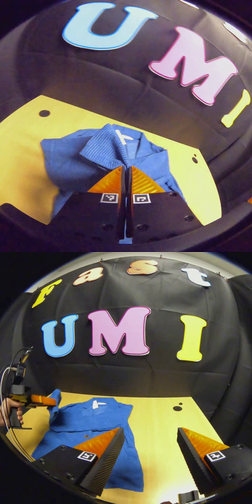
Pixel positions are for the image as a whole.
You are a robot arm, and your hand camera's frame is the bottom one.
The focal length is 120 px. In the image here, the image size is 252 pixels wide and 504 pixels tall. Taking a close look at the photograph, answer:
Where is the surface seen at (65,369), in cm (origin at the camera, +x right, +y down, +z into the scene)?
(-47.5, -7.6, 77.3)

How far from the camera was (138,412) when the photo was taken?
0.612 metres

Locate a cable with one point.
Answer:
[1,391]

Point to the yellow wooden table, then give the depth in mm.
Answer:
[159,426], 482 mm

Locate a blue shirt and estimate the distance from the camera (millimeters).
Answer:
(89, 420), 528 millimeters

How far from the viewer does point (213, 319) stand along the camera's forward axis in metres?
0.465

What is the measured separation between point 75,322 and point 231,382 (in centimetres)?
126.0

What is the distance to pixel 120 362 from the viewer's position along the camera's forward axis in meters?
0.689

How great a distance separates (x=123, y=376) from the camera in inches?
28.85

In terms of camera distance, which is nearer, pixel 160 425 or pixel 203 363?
pixel 160 425

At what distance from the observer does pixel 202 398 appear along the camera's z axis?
0.718m

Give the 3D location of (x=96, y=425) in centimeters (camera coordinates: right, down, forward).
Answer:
(-15.5, 25.6, 48.7)

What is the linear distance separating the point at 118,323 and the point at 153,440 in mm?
704

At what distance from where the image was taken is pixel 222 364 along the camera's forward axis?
0.573m

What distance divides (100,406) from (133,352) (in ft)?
1.400

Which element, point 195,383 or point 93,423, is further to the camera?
point 195,383

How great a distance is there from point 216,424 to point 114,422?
3.031ft

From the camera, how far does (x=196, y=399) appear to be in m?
0.728

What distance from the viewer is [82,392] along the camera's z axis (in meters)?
0.852

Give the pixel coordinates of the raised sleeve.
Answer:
(56,394)
